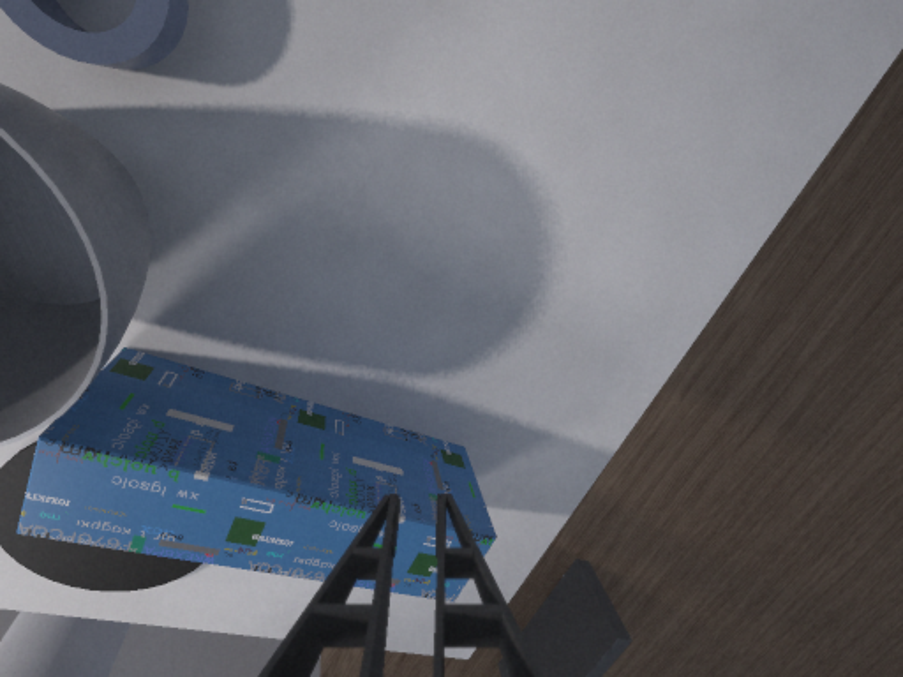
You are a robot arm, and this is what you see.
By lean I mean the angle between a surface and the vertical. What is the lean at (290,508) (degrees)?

approximately 90 degrees

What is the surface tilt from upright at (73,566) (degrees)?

approximately 90 degrees

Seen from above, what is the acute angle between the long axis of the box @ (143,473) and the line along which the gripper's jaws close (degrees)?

approximately 27 degrees

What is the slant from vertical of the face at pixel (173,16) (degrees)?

approximately 1 degree

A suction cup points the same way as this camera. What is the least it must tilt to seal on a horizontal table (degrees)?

approximately 28 degrees

